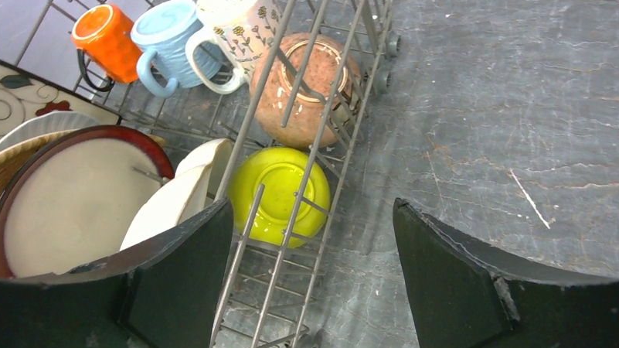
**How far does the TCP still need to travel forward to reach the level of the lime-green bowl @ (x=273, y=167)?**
0.121 meters.

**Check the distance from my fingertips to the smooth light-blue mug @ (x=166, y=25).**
0.395 meters.

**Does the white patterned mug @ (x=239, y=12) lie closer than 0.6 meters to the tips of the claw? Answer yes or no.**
Yes.

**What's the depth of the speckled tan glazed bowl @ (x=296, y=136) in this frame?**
0.346 meters.

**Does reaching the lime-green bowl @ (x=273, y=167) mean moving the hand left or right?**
Left.

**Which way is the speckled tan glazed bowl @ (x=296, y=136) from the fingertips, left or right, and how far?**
Left by 0.019 meters.

